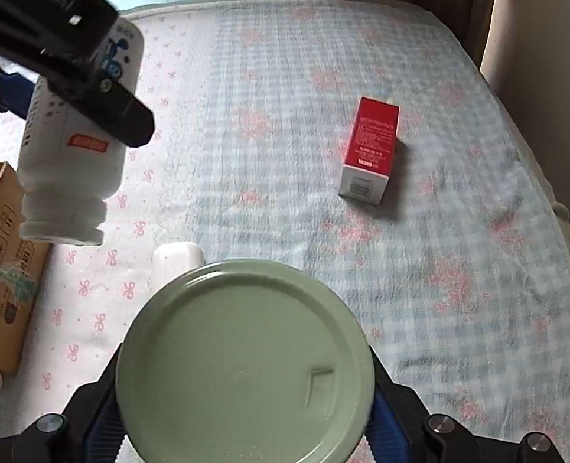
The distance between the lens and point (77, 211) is 12.6 cm.
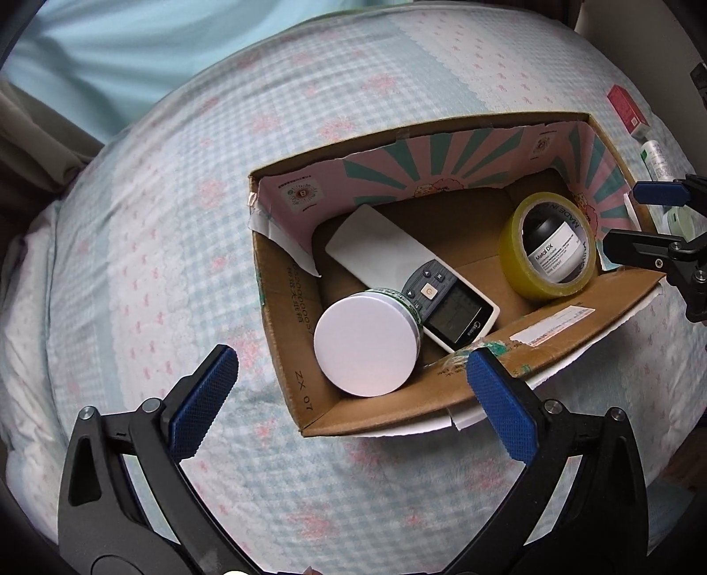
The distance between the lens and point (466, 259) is 23.6 cm.
